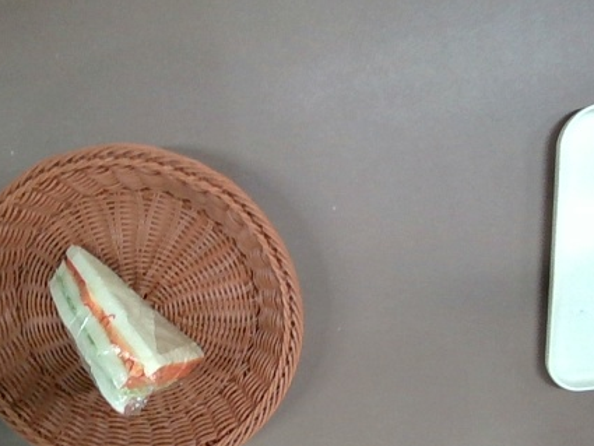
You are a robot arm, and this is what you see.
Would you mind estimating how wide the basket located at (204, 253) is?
290 mm
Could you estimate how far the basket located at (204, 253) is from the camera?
485 mm
